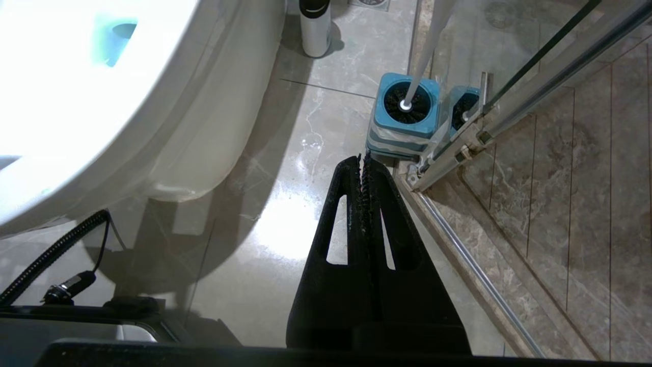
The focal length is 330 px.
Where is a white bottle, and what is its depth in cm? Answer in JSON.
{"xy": [316, 34], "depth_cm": 67.6}
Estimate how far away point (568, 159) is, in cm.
69.2
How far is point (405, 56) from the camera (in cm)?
76.5
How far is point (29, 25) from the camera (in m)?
0.44
